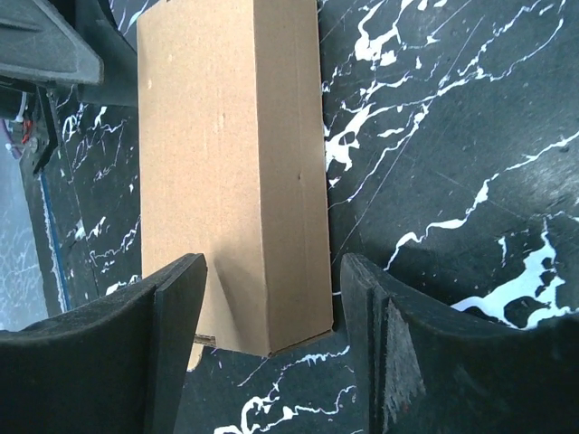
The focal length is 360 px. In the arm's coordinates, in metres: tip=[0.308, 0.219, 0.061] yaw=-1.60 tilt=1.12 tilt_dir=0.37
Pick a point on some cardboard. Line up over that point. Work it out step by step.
Cardboard: pixel (232, 139)
Spot straight below the gripper: (270, 260)
Gap right in the picture ≈ -0.015 m
Gap up in the picture ≈ 0.053 m
Picture right, in the arm's axes = (cos(yaw), sin(yaw)) = (cos(-1.60), sin(-1.60)) = (-0.029, -1.000)
Picture up, in the arm's axes = (-sin(yaw), cos(yaw)) = (1.000, -0.029)
Move = gap right × picture right + gap up × picture up = -0.015 × (-0.029, -1.000) + 0.053 × (1.000, -0.029) = (0.053, 0.013) m
Goal = tip + move = (0.308, 0.219) + (0.053, 0.013) = (0.361, 0.232) m
Length of the move = √(0.053² + 0.013²) = 0.055 m
Lined up before the move (within 0.02 m)? 0.055 ≥ 0.02, so no
